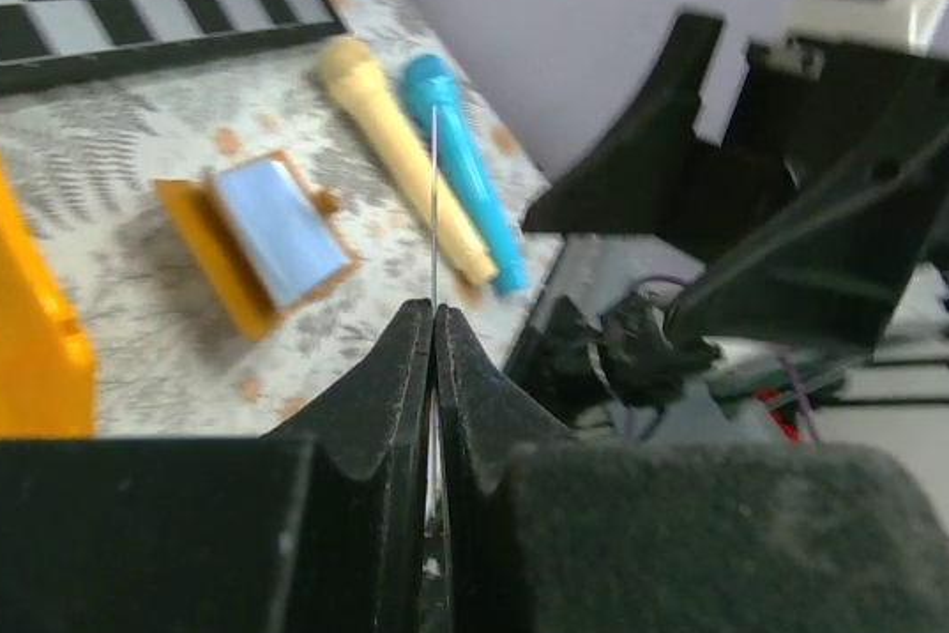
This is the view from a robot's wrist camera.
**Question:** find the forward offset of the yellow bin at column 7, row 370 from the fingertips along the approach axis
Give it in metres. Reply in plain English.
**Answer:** In the gripper's forward direction, the gap from the tips to the yellow bin at column 7, row 370 measures 0.068 m.

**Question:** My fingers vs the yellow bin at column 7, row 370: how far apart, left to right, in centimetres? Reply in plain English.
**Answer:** Relative to the jaws, the side-to-side position of the yellow bin at column 7, row 370 is 19.3 cm left.

